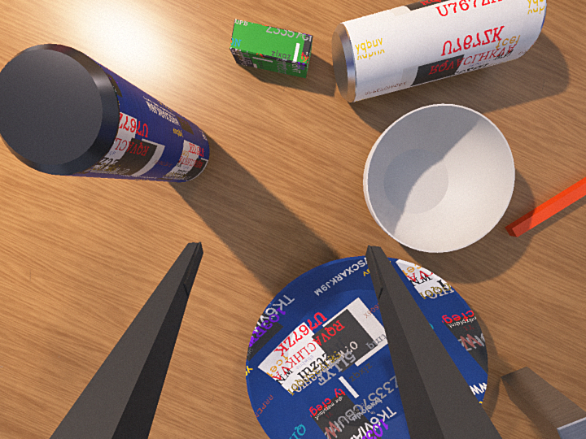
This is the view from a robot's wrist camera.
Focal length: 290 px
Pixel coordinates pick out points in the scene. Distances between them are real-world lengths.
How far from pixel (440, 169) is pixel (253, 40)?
7.1 inches
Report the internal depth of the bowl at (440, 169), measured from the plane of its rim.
1.6 inches
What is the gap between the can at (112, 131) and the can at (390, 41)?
4.5 inches
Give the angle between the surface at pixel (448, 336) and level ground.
31°
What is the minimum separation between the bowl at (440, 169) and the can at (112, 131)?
4.9 inches
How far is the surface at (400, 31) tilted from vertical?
85°
